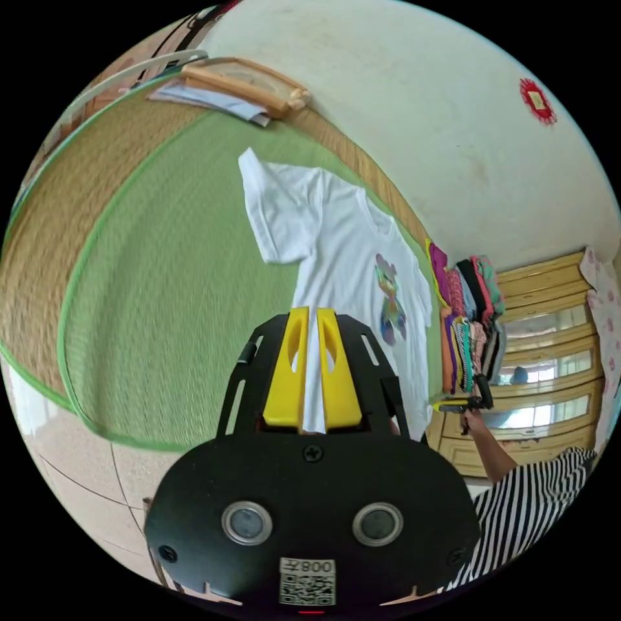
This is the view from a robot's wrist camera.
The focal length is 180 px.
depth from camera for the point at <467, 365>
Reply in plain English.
Measured from the camera, the point at <467, 365> is 25.6 inches away.
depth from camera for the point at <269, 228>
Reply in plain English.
Measured from the camera, the point at <269, 228> is 9.8 inches away.
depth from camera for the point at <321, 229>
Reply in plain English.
Measured from the camera, the point at <321, 229> is 12.7 inches away.
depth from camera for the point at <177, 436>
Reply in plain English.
Measured from the camera, the point at <177, 436> is 5.3 inches away.
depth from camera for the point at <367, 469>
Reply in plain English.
Measured from the camera, the point at <367, 469> is 1.6 inches away.
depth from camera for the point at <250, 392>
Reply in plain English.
Measured from the camera, the point at <250, 392> is 2.7 inches away.
